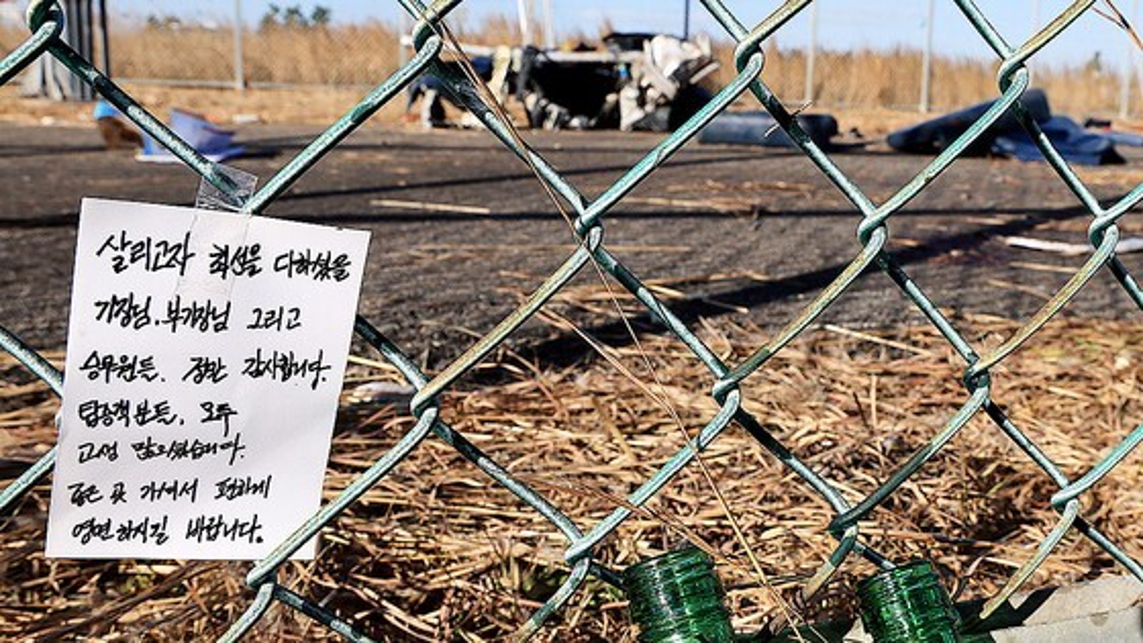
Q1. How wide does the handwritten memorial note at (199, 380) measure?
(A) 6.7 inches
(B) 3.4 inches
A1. (B)

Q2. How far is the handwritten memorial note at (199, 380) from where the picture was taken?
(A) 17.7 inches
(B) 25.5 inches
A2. (B)

